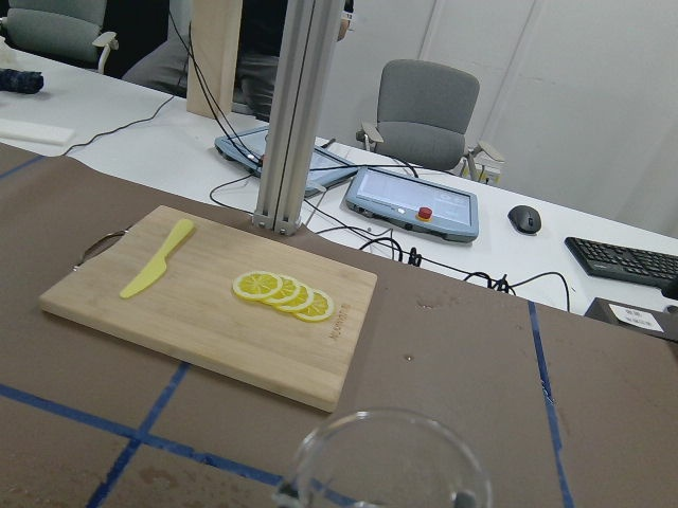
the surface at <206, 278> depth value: 23.3 in
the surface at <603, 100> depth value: 91.4 in
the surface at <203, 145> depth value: 46.8 in
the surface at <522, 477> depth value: 18.8 in
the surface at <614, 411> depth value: 23.0 in
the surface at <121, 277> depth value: 22.1 in
